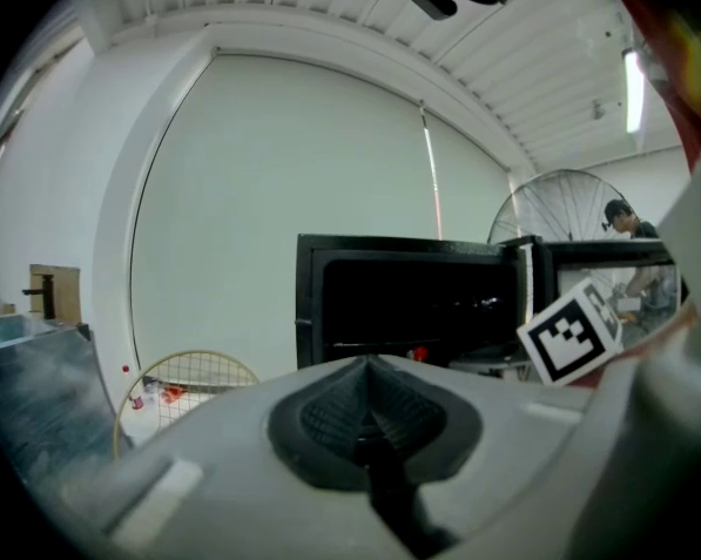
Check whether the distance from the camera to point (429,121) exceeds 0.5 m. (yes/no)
yes
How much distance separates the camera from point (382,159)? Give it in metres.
0.973 m
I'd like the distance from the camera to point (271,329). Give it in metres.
0.772 m
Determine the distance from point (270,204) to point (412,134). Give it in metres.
1.214 m
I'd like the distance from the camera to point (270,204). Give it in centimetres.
75.7 cm
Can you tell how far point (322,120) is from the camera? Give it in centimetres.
83.1 cm
